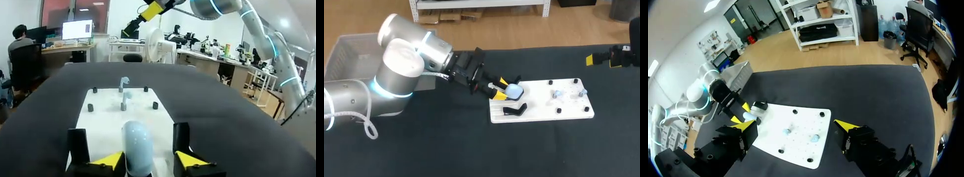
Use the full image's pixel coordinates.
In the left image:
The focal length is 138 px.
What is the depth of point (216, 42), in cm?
218.1
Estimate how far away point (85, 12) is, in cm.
214.7
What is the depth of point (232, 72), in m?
1.701
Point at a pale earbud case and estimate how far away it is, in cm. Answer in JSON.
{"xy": [137, 146], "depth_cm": 10.0}
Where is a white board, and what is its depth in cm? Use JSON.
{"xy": [104, 112], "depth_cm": 23.3}
